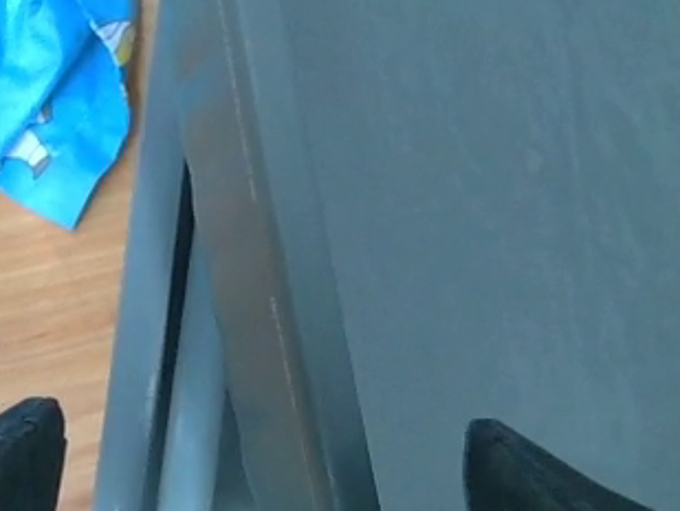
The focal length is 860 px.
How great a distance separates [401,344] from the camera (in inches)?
8.65

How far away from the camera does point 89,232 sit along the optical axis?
0.370 meters

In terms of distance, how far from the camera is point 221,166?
0.156m

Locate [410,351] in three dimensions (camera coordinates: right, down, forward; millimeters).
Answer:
(18, 25, 221)

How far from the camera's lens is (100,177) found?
14.51 inches

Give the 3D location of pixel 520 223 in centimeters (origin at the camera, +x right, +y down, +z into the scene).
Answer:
(5.1, -0.9, 25.0)

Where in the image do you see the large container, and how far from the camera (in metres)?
(124,452), 0.202 metres

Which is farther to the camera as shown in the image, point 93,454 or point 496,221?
point 93,454

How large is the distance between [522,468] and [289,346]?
4.1 cm

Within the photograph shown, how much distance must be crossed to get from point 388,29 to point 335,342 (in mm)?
123

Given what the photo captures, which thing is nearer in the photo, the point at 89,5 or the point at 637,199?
the point at 637,199

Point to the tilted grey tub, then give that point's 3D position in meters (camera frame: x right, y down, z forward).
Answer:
(604, 120), at (0.081, -0.041, 0.279)

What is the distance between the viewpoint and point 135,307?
0.678 feet

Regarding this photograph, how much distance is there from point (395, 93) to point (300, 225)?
0.105 metres

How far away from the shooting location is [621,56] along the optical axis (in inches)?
11.41

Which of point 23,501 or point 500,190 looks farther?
point 500,190

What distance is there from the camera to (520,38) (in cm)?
26.4

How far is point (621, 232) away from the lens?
0.275m

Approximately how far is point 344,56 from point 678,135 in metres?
0.136
